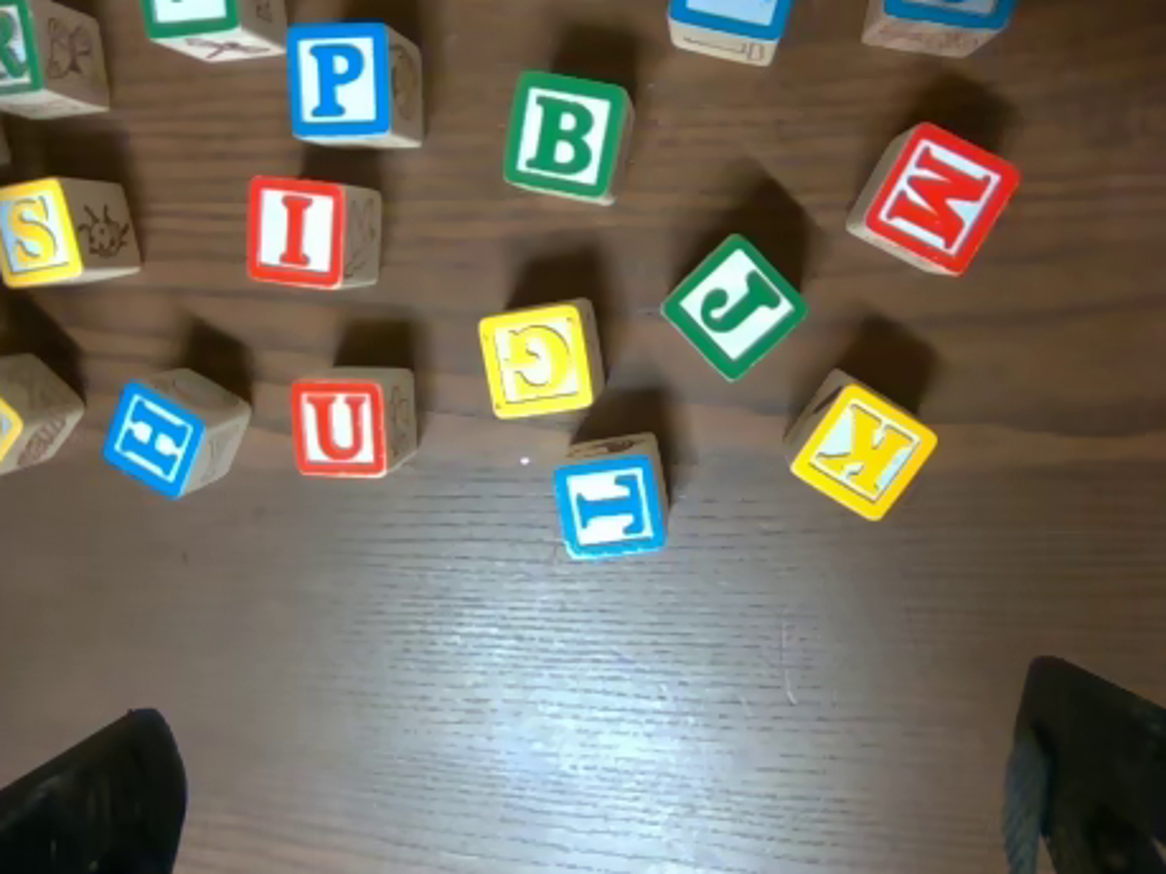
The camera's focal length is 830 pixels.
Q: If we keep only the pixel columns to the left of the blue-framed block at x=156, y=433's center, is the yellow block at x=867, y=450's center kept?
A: No
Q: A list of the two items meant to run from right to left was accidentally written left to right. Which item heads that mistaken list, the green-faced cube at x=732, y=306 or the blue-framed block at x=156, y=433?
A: The blue-framed block
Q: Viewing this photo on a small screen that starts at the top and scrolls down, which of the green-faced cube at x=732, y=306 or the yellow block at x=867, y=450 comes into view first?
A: The green-faced cube
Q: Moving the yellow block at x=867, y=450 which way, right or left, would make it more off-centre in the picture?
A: Right
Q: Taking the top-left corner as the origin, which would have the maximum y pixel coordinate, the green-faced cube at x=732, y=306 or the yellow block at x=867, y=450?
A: The yellow block
